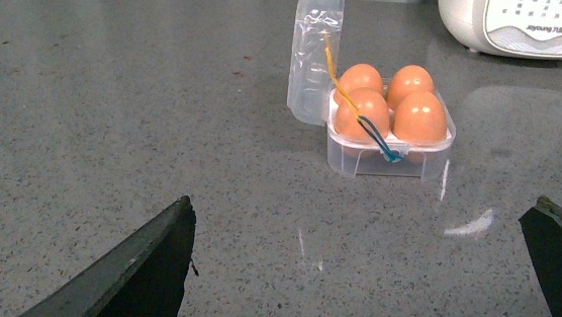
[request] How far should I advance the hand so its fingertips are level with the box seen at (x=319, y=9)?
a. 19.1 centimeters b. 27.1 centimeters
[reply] a. 19.1 centimeters
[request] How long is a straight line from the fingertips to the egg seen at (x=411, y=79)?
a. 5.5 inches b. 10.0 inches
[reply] b. 10.0 inches
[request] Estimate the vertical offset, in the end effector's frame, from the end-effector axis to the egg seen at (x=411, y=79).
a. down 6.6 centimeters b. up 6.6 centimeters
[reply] a. down 6.6 centimeters
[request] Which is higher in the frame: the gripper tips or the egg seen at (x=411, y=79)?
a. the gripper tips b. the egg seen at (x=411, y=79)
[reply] b. the egg seen at (x=411, y=79)
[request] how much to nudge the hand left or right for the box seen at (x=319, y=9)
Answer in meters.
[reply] left 0.010 meters
